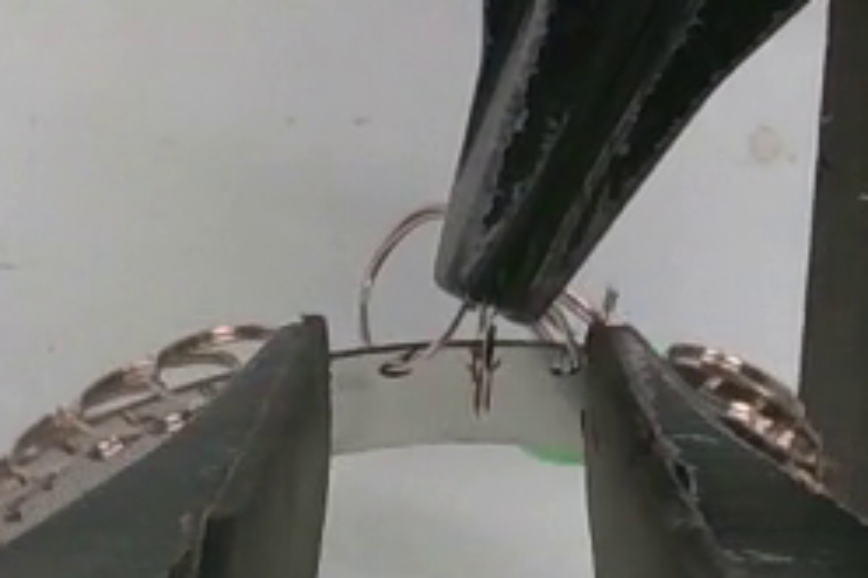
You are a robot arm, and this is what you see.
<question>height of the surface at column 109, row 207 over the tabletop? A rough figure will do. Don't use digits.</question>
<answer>zero millimetres</answer>
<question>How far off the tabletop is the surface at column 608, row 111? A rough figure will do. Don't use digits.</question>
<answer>two hundred thirty-five millimetres</answer>
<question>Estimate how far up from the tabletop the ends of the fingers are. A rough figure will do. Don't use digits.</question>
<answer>two hundred fourteen millimetres</answer>
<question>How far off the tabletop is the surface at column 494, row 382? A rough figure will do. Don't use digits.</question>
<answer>one hundred eighty-one millimetres</answer>
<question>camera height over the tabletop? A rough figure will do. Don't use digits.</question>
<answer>three hundred fifty-six millimetres</answer>
